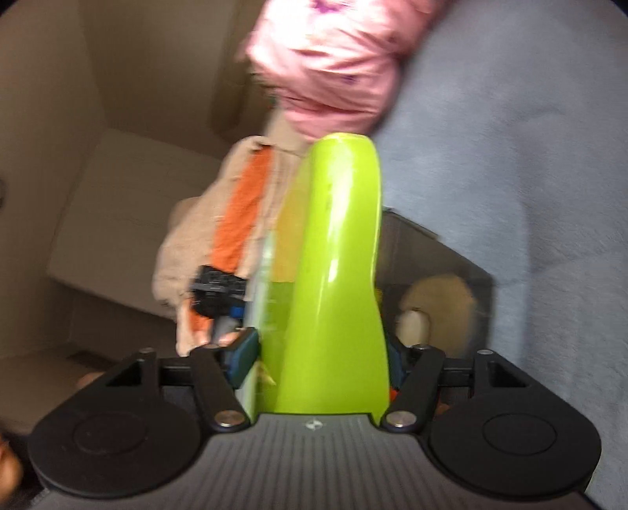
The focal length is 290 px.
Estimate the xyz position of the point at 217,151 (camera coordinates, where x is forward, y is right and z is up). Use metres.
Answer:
(3.077, -1.174, 1.367)

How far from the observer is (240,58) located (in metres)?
1.373

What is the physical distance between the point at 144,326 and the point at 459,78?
4.013 m

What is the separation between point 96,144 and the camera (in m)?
2.617

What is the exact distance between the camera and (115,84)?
1.935m

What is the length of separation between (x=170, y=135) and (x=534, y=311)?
3.654 meters

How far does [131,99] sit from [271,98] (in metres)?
1.962

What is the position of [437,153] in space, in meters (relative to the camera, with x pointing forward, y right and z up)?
(0.364, 0.168, 0.162)

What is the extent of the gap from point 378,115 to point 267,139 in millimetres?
572

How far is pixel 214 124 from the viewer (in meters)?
2.493

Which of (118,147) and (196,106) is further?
(118,147)

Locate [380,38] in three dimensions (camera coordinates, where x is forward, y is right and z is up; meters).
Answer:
(0.379, 0.108, 0.397)

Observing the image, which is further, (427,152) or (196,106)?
(196,106)

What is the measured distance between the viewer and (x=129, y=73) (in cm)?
181.8

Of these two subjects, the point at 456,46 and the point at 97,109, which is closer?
the point at 456,46

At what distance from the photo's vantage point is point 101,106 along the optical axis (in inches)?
88.99

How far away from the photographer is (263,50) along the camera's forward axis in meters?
0.549

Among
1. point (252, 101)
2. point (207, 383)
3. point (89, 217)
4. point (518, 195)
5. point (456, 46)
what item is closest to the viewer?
point (207, 383)

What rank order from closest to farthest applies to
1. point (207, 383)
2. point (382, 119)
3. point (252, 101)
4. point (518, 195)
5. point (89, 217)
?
point (207, 383)
point (518, 195)
point (382, 119)
point (252, 101)
point (89, 217)

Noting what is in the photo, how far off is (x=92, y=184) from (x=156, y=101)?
54.26 inches

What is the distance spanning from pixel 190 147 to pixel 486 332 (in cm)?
362.4

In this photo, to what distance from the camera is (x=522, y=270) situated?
0.208 metres

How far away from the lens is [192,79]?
6.386 ft
